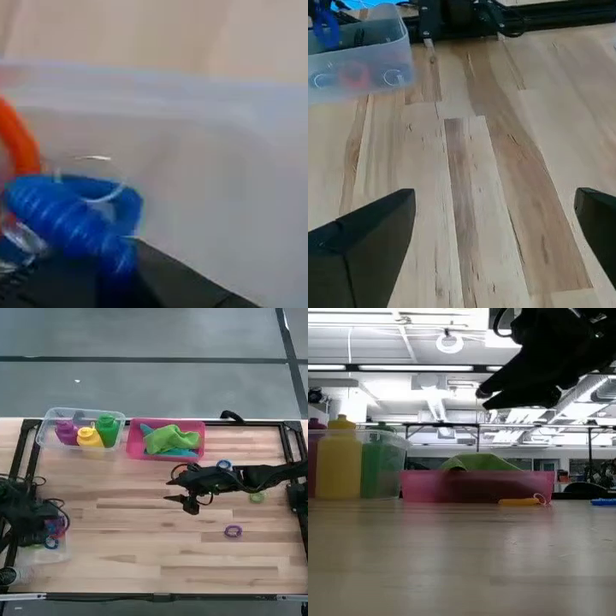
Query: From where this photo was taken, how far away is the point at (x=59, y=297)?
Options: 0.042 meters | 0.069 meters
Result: 0.069 meters
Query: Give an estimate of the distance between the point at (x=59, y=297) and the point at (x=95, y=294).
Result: 0.006 meters.
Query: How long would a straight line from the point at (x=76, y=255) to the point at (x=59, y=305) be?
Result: 0.021 meters.
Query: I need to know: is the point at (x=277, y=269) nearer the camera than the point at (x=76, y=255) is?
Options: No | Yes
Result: No
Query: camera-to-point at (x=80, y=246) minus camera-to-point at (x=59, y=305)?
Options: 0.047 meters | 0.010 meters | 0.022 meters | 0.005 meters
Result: 0.022 meters
